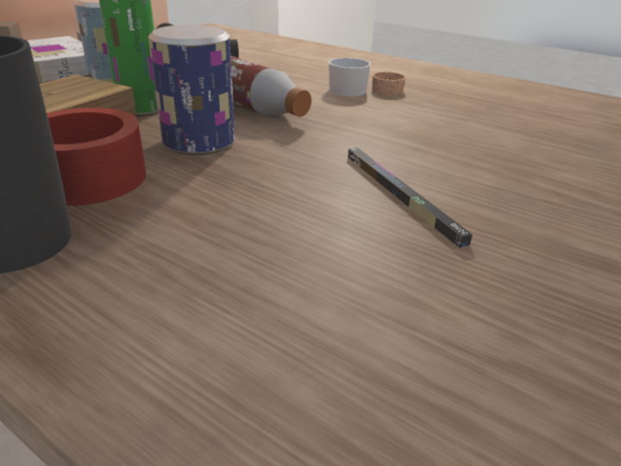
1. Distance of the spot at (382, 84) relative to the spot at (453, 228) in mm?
364 mm
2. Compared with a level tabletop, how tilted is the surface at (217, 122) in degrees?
90 deg
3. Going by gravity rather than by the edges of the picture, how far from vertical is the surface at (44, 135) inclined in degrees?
1 deg
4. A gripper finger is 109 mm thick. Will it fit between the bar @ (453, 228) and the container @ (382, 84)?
yes
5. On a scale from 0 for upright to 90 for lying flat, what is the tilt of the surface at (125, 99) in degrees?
0 deg
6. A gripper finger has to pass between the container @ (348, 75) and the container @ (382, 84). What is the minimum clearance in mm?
7 mm
